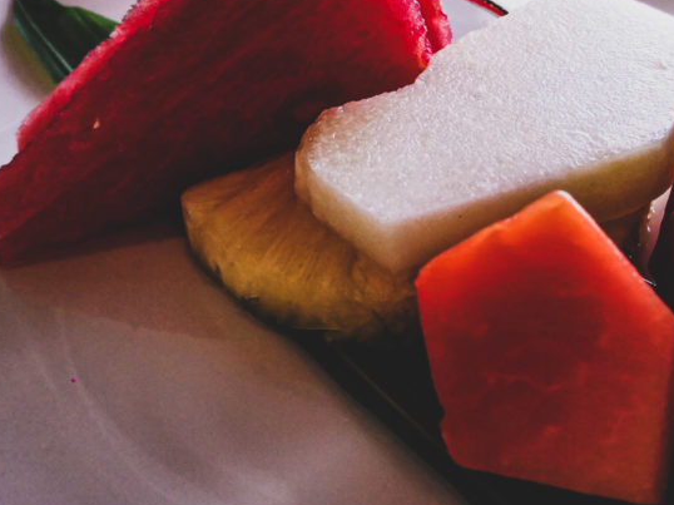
How far is the pineapple slice seen at column 291, row 256 from where the picture was taken?
Answer: 21.4 cm
What's the distance to the watermelon slice seen at column 221, row 62 from the camera position?
Answer: 22.3 cm
camera to the white fruit slice seen at column 515, row 124 distance pls
Answer: 21.9 cm
What depth would a depth sensor at the camera report for the surface at column 378, row 449?
Answer: 19.7 cm
Camera-to-papaya slice seen at column 554, row 356 range?
Answer: 19.3 cm
The surface at column 177, row 431 is how far from the camera?
Answer: 19.8 cm
